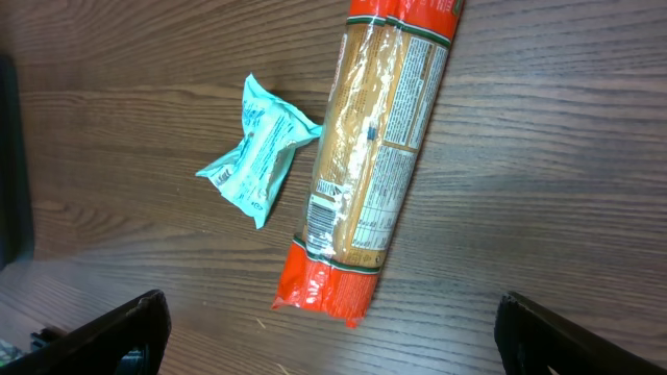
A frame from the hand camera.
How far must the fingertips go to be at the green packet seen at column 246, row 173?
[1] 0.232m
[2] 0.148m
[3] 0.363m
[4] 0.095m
1
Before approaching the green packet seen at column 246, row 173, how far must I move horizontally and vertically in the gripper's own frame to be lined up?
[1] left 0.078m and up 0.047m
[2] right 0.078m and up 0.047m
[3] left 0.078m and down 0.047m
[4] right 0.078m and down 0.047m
3
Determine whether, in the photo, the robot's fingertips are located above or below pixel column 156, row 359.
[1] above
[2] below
1
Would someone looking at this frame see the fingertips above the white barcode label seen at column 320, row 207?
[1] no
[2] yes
1
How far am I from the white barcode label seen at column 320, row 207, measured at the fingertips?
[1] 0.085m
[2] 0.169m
2
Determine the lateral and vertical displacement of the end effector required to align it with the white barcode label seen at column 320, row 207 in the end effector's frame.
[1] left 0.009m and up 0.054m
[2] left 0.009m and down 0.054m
2
